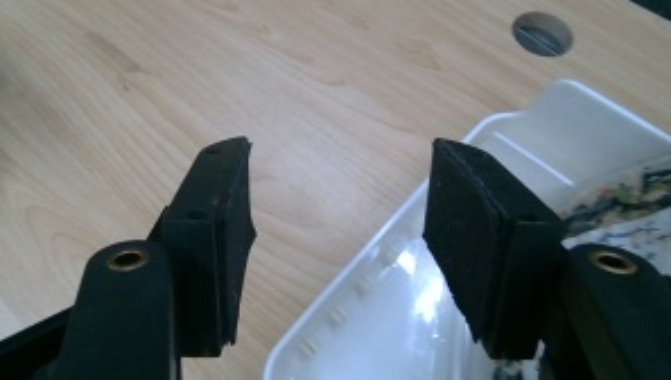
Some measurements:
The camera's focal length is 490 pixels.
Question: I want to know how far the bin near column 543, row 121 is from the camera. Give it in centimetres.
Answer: about 29.8 centimetres

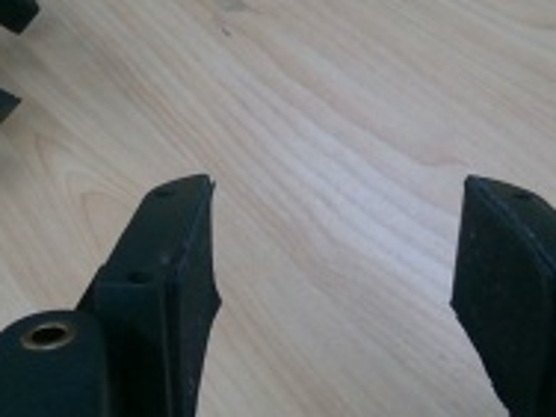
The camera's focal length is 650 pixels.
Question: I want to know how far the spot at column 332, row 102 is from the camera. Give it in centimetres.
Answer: about 30.0 centimetres

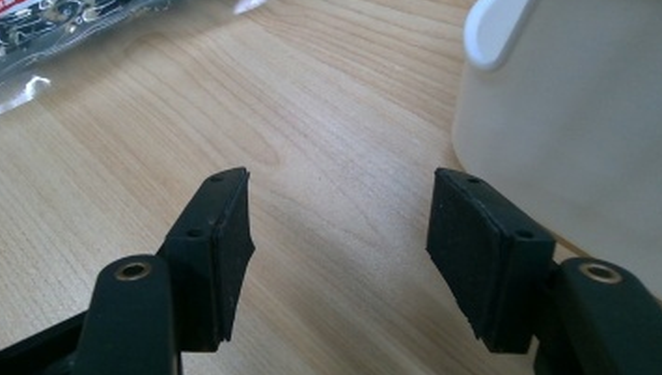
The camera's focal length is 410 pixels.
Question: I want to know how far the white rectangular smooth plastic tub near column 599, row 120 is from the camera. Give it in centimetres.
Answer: about 8.4 centimetres

